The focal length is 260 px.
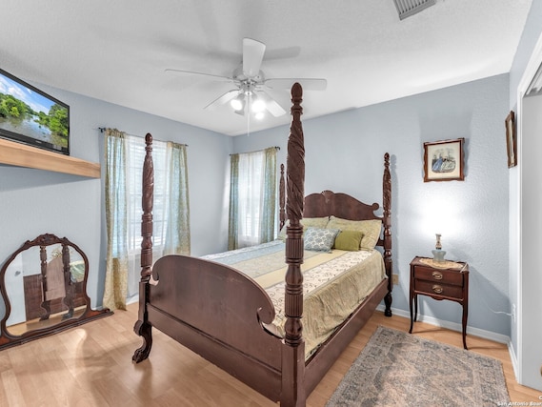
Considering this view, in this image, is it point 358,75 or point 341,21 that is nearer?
point 341,21

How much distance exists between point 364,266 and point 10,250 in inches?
135

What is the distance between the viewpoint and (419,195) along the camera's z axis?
2.94 m

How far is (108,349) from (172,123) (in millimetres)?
2933

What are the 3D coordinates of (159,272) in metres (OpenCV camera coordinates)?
(-0.90, 0.55, 2.13)

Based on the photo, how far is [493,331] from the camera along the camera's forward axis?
8.30ft

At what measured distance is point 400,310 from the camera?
121 inches

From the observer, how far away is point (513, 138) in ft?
6.72

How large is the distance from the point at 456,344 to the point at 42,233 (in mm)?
4279

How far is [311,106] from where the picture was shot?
10.9 ft

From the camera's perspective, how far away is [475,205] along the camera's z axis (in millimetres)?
2615

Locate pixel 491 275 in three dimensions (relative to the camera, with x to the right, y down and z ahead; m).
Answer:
(2.17, 0.71, 2.55)

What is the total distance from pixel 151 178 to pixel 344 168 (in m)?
2.37

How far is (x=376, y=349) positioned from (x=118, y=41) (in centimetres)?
333

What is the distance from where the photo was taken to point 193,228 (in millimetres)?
4189

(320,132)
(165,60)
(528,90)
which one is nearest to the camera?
(528,90)

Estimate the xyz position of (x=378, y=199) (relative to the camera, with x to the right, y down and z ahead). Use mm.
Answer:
(1339, -47, 3242)

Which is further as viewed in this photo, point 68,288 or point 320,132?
point 320,132

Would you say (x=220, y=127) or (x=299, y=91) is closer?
(x=299, y=91)

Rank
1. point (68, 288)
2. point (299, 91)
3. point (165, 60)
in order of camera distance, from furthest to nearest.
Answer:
1. point (68, 288)
2. point (165, 60)
3. point (299, 91)

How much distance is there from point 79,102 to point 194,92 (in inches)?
52.8

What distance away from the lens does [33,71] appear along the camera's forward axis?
248cm

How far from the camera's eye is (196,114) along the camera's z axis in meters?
3.66
